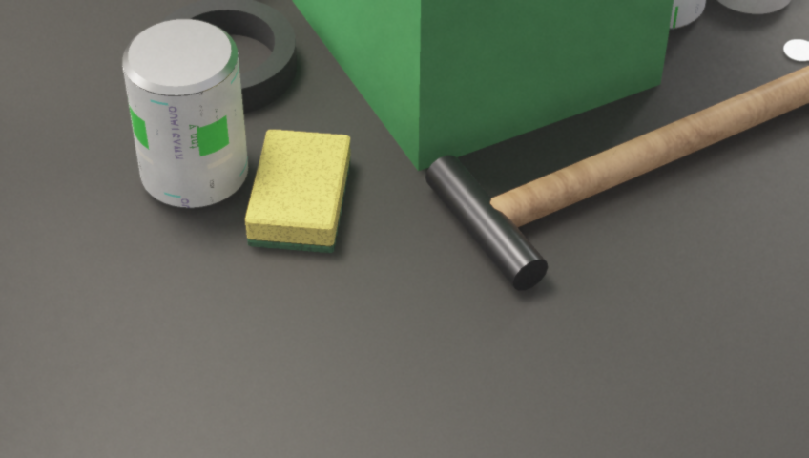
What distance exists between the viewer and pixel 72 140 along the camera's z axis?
1.145 metres

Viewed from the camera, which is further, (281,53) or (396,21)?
(281,53)

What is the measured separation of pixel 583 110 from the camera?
1167mm

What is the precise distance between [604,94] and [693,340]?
0.732 feet

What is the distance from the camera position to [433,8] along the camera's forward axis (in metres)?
1.027

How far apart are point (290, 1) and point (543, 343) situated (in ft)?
1.254

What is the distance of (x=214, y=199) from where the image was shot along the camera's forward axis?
43.08 inches

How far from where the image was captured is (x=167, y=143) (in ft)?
3.453

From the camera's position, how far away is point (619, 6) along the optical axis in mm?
1110

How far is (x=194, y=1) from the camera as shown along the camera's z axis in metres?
1.253

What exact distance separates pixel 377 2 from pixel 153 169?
186 millimetres

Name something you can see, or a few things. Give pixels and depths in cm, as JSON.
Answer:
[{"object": "sponge", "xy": [299, 191], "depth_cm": 107.6}, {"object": "hammer", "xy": [595, 175], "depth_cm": 109.1}]

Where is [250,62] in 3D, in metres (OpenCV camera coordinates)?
(-0.114, -0.123, 1.204)

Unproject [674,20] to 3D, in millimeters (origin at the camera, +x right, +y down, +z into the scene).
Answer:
(202, -157, 1220)

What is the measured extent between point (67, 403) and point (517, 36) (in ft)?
1.237

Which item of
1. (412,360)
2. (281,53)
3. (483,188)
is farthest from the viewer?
(281,53)

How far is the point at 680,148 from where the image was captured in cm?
111.7

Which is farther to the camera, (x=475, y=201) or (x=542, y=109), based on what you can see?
(x=542, y=109)
